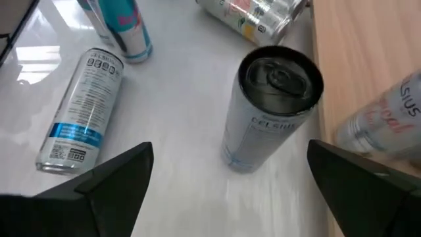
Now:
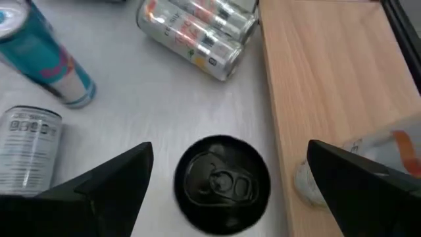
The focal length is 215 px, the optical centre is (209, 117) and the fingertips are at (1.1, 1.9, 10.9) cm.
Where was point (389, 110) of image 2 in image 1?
out of view
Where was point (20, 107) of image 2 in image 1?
[96, 49]
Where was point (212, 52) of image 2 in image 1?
[262, 21]
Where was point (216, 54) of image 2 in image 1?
[265, 23]
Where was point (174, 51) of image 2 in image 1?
[225, 23]
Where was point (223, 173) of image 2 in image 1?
[279, 74]
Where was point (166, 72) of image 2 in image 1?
[214, 42]
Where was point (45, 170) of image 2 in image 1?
[108, 103]
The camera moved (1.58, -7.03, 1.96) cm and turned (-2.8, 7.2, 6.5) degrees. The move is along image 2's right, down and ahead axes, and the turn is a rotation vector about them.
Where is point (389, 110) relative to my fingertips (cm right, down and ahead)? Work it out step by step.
In image 1: out of view, so can't triangulate
Depth ~ 26.5 cm
Right of the camera ~ 22.5 cm
Down from the camera ~ -0.9 cm
Offset = (right, down, depth) - fingertips = (22.5, -0.9, 26.5) - (1.1, 1.9, 10.9) = (21.4, -2.8, 15.6) cm
Is that point where the fingertips would close? no
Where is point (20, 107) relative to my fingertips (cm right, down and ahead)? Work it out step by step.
In image 1: (96, 49)
Lens distortion: small
Without the rotation = (96, 49) rotated by (2.8, -7.2, -6.5) degrees = (48, 47)
Parallax in y = 47 - 107 = -60 px
Pixels from centre = 47 - 117 = -70 px
Depth = (focal length * move down - pixels from centre * move ahead) / parallax = (215 * (-7.03) - (-70) * 1.96) / (-60) = (-1511.45 - (-137.2)) / (-60) = -1374.25 / (-60) = 22.9 cm
Right of the camera ~ -20.5 cm
Down from the camera ~ -1.1 cm
Offset = (right, down, depth) - fingertips = (-20.5, -1.1, 22.9) - (1.1, 1.9, 10.9) = (-21.6, -3.0, 12.0) cm
Is that point where the fingertips would close? no
